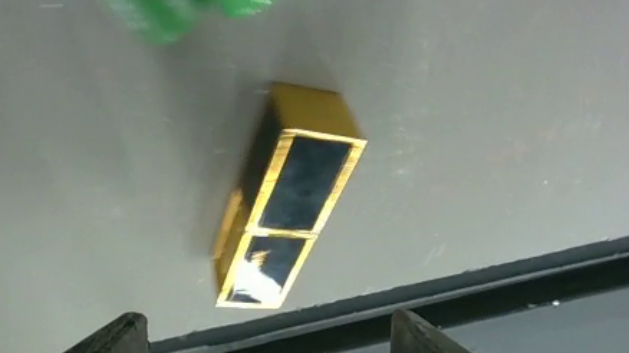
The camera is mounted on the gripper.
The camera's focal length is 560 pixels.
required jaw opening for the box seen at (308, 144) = 29mm
